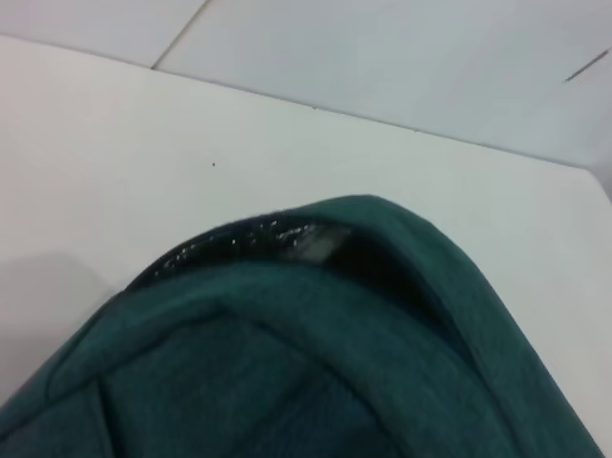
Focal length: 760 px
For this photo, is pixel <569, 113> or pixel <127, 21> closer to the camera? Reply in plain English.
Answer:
I'd say pixel <127, 21>.
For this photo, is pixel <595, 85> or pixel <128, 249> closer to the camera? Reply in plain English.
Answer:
I'd say pixel <128, 249>.
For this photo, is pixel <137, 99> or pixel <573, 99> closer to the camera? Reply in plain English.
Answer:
I'd say pixel <137, 99>.
